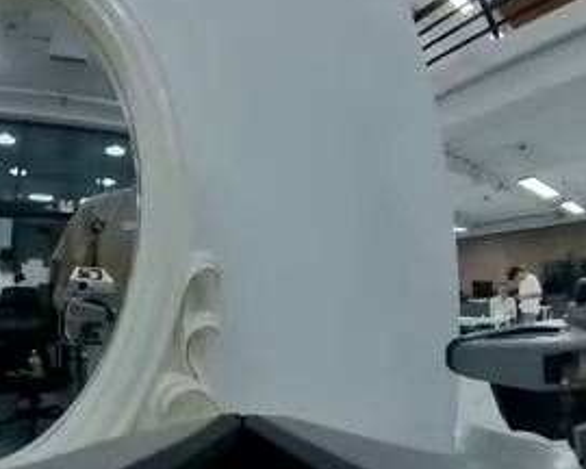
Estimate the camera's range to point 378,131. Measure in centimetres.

64.8 cm

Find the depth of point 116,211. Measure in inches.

12.4 in

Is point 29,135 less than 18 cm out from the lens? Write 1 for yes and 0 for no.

0

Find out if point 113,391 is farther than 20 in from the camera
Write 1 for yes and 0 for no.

0

